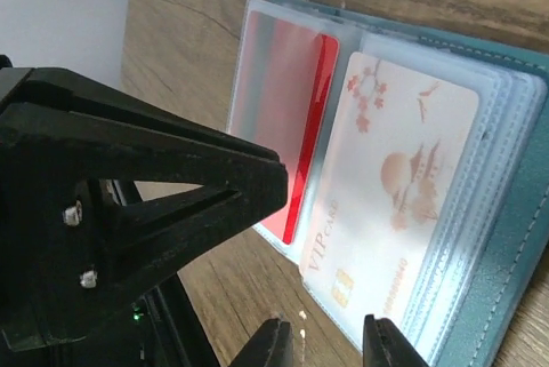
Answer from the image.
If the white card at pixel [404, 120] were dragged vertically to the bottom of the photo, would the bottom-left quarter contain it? No
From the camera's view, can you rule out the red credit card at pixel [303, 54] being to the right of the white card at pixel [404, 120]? Yes
